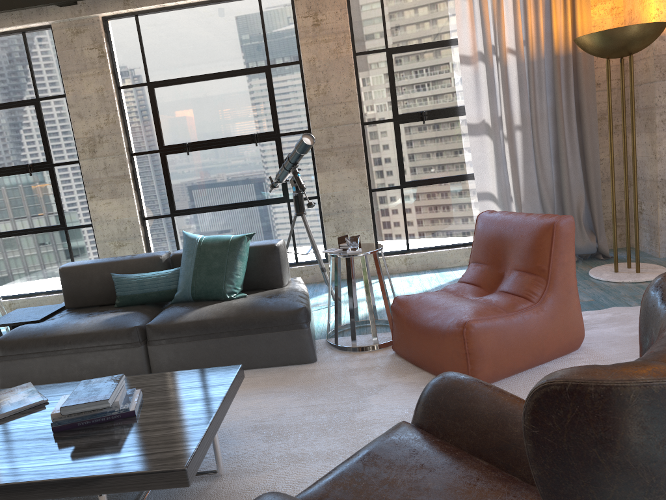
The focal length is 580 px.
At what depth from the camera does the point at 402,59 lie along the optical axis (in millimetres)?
5248

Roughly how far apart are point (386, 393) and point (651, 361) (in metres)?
2.20

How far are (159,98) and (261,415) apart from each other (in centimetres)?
363

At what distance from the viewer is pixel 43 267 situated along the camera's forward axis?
581cm

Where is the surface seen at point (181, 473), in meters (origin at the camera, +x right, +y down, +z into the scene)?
(-0.50, 0.74, 1.90)

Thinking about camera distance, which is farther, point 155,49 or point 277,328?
point 155,49

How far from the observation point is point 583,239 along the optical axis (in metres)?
4.99

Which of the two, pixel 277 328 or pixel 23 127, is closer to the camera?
pixel 277 328

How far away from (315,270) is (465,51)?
7.88ft

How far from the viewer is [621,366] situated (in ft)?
2.66

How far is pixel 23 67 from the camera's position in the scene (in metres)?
5.45

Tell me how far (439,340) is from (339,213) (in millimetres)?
2644

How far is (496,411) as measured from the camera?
1619mm

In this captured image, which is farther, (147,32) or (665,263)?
(147,32)

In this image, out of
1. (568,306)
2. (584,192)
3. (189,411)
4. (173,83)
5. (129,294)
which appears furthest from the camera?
(173,83)

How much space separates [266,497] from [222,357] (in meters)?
2.31

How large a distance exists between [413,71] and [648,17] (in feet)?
6.26

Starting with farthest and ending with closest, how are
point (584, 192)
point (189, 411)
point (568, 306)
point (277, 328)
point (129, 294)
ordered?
point (584, 192) → point (129, 294) → point (277, 328) → point (568, 306) → point (189, 411)

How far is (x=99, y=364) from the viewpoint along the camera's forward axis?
360 centimetres

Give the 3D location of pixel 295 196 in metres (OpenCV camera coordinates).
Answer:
(-0.31, -0.45, 4.82)

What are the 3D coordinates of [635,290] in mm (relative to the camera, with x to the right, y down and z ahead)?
(2160, 286, 4124)

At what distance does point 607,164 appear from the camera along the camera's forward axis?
5.26 m

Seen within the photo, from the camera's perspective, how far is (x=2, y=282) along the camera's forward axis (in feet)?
19.3
